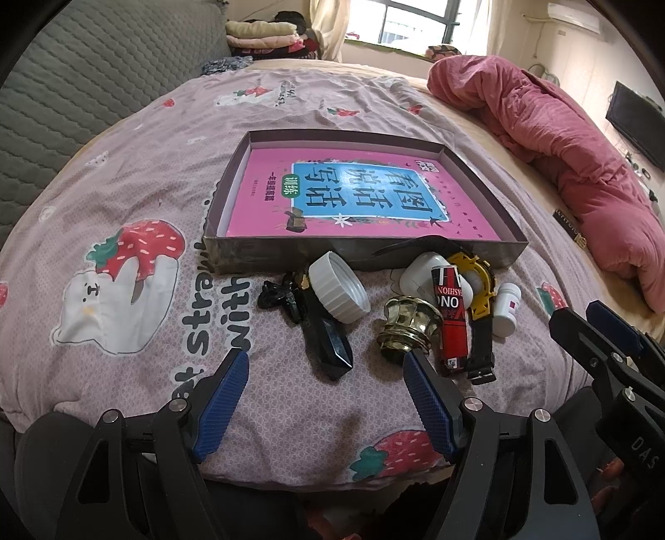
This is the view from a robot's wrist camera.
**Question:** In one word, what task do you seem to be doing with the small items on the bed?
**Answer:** Tidying

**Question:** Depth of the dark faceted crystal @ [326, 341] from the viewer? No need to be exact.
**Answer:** 155 mm

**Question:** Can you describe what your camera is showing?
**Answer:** Black grippers with blue pads reach over a bed with a strawberry-patterned sheet, where a shallow box holding a pink and blue book sits behind a cluster of small items, with a pink quilt off to the right.

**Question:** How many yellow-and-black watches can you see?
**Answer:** Just one

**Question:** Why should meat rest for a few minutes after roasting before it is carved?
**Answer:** Resting helps the meat hold on to its juices when it is cut.

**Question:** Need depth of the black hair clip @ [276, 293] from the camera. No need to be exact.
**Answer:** 177 mm

